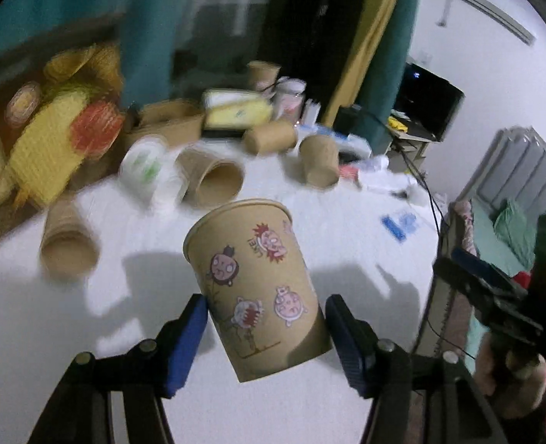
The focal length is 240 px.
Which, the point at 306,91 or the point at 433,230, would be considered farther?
the point at 306,91

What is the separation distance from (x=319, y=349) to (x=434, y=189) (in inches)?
85.64

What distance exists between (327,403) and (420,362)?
151 millimetres

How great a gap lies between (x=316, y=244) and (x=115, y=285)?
246 mm

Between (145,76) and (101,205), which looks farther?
(145,76)

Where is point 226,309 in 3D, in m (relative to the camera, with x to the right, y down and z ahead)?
(-0.022, 0.041, 0.105)

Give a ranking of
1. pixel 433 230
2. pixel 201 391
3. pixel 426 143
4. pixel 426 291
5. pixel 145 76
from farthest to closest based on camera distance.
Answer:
pixel 426 143, pixel 433 230, pixel 145 76, pixel 426 291, pixel 201 391

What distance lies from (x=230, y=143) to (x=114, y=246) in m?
0.294

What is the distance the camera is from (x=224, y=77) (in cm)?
92.4

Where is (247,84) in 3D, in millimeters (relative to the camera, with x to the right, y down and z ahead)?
(-57, -330, 497)

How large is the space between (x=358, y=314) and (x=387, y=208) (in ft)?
0.770

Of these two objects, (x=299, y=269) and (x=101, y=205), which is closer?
(x=299, y=269)

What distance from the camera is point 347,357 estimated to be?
8.3 cm

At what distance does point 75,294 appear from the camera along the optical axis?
17.6 centimetres

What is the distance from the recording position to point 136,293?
20.2cm

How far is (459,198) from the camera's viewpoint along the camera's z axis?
156.8 centimetres

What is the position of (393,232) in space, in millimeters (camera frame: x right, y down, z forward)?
(202, 15, 360)

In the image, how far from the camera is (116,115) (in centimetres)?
25.6

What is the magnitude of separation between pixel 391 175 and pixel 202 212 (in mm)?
397

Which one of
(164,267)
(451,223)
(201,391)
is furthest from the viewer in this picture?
(451,223)

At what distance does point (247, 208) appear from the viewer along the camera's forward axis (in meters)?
0.116

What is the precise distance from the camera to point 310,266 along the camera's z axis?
277mm

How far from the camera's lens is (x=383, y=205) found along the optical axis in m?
0.408
